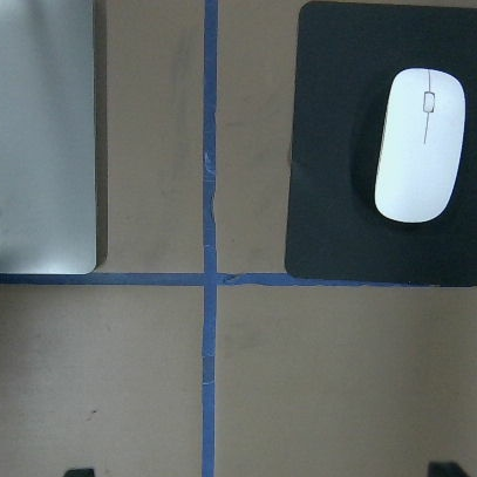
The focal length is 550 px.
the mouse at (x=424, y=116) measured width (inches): 2
